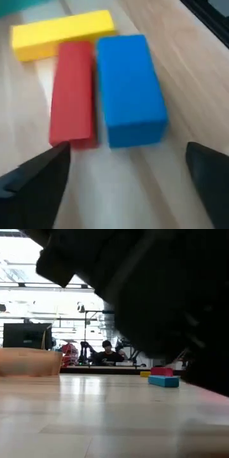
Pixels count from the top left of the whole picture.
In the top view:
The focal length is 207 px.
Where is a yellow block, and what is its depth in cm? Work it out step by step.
Location: (63, 34)
Endpoints: (12, 45), (115, 25)
Apparent size = sqrt((115 - 12)**2 + (45 - 25)**2) = 105 px
Physical size ~ 7.5 cm
Distance from the camera = focal length * physical size / apparent size = 207 * 7.5 / 105 = 14.8 cm
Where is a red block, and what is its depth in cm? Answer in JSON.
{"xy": [72, 91], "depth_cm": 12.2}
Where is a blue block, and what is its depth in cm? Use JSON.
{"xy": [129, 89], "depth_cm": 10.3}
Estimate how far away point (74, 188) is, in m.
0.108
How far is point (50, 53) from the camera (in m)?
0.154
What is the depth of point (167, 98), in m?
0.135
